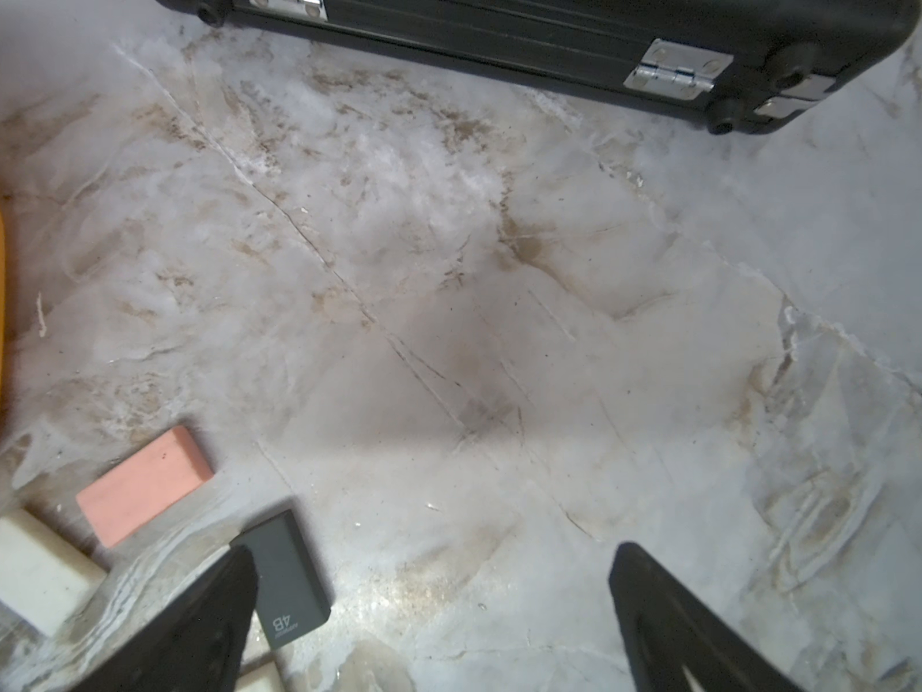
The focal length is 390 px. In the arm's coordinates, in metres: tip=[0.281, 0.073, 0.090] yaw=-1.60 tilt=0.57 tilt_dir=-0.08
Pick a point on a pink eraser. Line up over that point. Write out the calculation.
Pink eraser: at (150, 481)
Where the gripper would land: (432, 486)
Error right in the image ≈ -0.114 m
Error up in the image ≈ 0.005 m
Image right, in the arm's axes = (cos(yaw), sin(yaw)) = (cos(-1.60), sin(-1.60)) = (-0.029, -1.000)
Image up, in the arm's axes = (-sin(yaw), cos(yaw)) = (1.000, -0.029)
Move = error right × image right + error up × image up = -0.114 × (-0.029, -1.000) + 0.005 × (1.000, -0.029) = (0.008, 0.114) m
Target = tip + move = (0.281, 0.073) + (0.008, 0.114) = (0.289, 0.187) m
Distance to move = √(0.008² + 0.114²) = 0.114 m
Lined up already (within 0.02 m)? 0.114 ≥ 0.02, so no
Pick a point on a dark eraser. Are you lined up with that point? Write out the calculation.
Dark eraser: at (292, 601)
Where the gripper would land: (432, 486)
Error right in the image ≈ -0.057 m
Error up in the image ≈ -0.040 m
Image right, in the arm's axes = (cos(yaw), sin(yaw)) = (cos(-1.60), sin(-1.60)) = (-0.029, -1.000)
Image up, in the arm's axes = (-sin(yaw), cos(yaw)) = (1.000, -0.029)
Move = error right × image right + error up × image up = -0.057 × (-0.029, -1.000) + (-0.040) × (1.000, -0.029) = (-0.038, 0.058) m
Target = tip + move = (0.281, 0.073) + (-0.038, 0.058) = (0.243, 0.131) m
Distance to move = √((-0.038)² + 0.058²) = 0.069 m
Lined up (within 0.02 m)? 0.069 ≥ 0.02, so no
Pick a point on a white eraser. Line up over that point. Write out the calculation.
White eraser: at (31, 570)
Where the gripper would land: (432, 486)
Error right in the image ≈ -0.157 m
Error up in the image ≈ -0.027 m
Image right, in the arm's axes = (cos(yaw), sin(yaw)) = (cos(-1.60), sin(-1.60)) = (-0.029, -1.000)
Image up, in the arm's axes = (-sin(yaw), cos(yaw)) = (1.000, -0.029)
Move = error right × image right + error up × image up = -0.157 × (-0.029, -1.000) + (-0.027) × (1.000, -0.029) = (-0.022, 0.158) m
Target = tip + move = (0.281, 0.073) + (-0.022, 0.158) = (0.259, 0.231) m
Distance to move = √((-0.022)² + 0.158²) = 0.160 m
Lined up already (within 0.02 m)? 0.160 ≥ 0.02, so no
